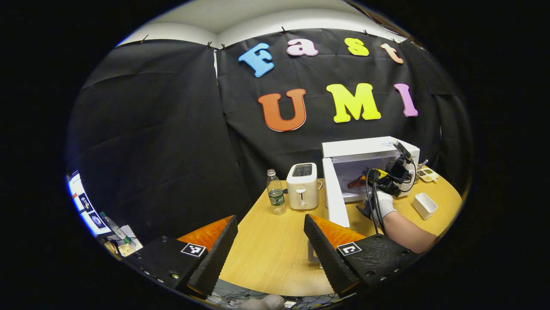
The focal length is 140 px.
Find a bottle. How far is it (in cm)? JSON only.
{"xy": [276, 191], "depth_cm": 48.0}
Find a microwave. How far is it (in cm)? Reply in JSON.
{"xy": [369, 149], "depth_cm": 41.6}
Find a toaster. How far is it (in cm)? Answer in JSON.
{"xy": [302, 185], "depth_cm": 47.7}
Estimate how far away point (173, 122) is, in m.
0.574
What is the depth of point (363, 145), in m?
0.475
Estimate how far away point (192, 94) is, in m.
0.636
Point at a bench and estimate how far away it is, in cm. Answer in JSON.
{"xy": [275, 249], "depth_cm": 32.7}
